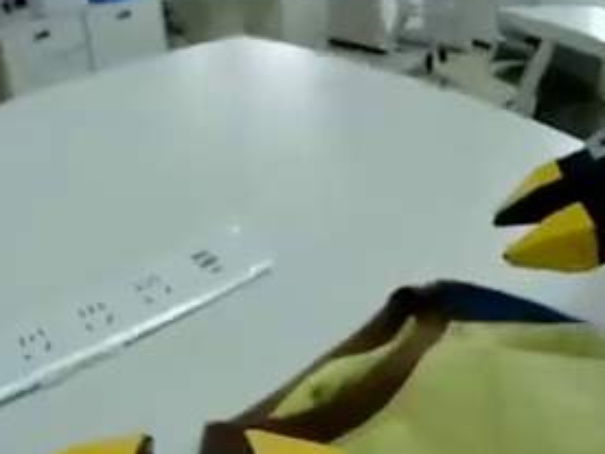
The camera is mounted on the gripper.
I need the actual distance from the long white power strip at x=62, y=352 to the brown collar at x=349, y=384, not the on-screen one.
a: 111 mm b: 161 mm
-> b
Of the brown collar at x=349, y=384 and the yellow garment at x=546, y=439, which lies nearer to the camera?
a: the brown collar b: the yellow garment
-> b
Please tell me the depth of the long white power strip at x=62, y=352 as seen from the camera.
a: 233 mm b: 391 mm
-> a
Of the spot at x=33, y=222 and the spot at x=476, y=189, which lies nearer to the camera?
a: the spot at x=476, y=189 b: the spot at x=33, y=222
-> b
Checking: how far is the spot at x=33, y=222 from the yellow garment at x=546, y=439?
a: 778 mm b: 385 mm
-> b
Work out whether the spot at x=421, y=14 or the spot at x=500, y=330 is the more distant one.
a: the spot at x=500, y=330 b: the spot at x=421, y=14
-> b
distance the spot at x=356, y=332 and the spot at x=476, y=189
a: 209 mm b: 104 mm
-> a
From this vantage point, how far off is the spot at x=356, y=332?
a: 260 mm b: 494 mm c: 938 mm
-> a
